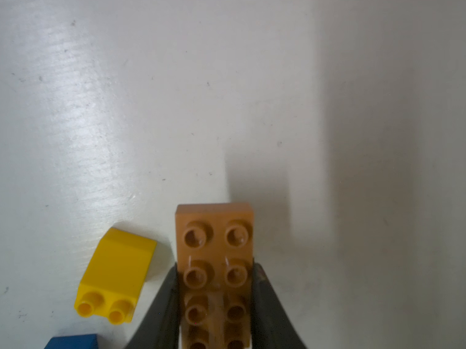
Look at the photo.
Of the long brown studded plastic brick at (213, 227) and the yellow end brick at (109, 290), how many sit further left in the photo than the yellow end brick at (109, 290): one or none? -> none
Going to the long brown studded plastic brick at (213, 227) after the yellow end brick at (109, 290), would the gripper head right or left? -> right
